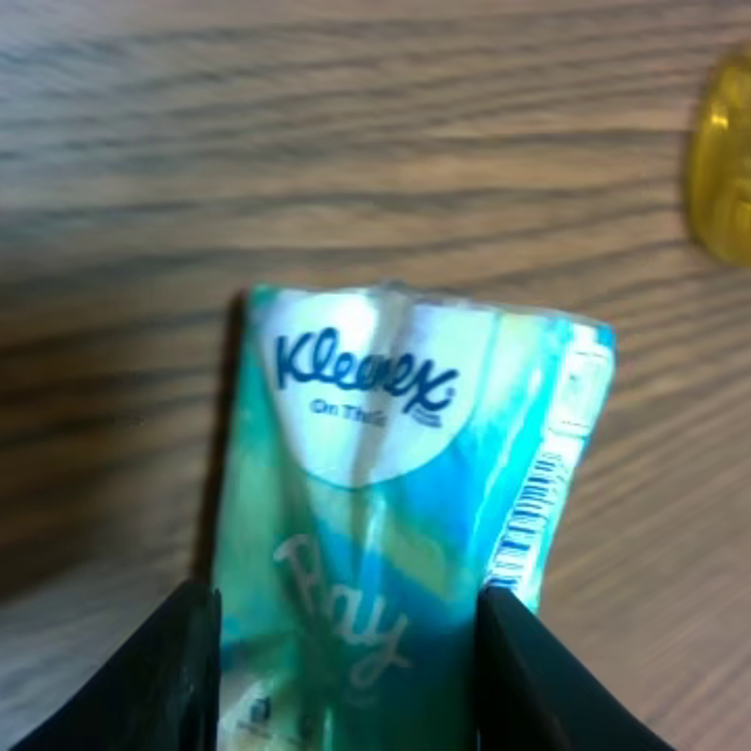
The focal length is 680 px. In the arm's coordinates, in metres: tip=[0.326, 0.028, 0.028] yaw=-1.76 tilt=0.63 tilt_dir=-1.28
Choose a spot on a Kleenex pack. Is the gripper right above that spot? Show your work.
Kleenex pack: at (422, 397)
Where the gripper would land: (365, 621)
Error right in the image ≈ 0.003 m
Error up in the image ≈ 0.033 m
Image right, in the arm's axes = (cos(yaw), sin(yaw)) = (cos(-1.76), sin(-1.76)) = (-0.188, -0.982)
Image up, in the arm's axes = (-sin(yaw), cos(yaw)) = (0.982, -0.188)
Move = error right · image right + error up · image up = 0.003 · (-0.188, -0.982) + 0.033 · (0.982, -0.188) = (0.032, -0.009) m
Target = tip + move = (0.326, 0.028) + (0.032, -0.009) = (0.358, 0.019) m
Distance to move = √(0.032² + (-0.009)²) = 0.033 m
Lined up (within 0.02 m)? 0.033 ≥ 0.02, so no
